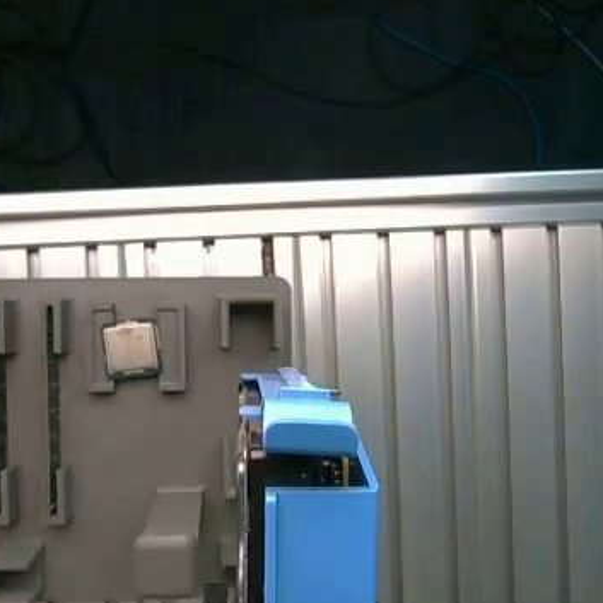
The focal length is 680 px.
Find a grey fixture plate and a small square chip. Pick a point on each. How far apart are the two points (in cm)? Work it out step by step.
Grey fixture plate: pixel (74, 530), depth ≈ 45.5 cm
Small square chip: pixel (130, 351), depth ≈ 44.1 cm
Difference across the image ≈ 12.8 cm
Depth difference = 45.5 - 44.1 = 1.4 cm
Straight-line distance = √(difference across the image² + depth difference²) = √(12.8² + 1.4²) = 12.9 cm
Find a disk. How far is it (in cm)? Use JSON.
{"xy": [308, 515], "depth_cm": 11.2}
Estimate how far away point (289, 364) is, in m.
0.457
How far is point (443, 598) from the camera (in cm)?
47.4
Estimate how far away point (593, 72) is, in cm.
131.2
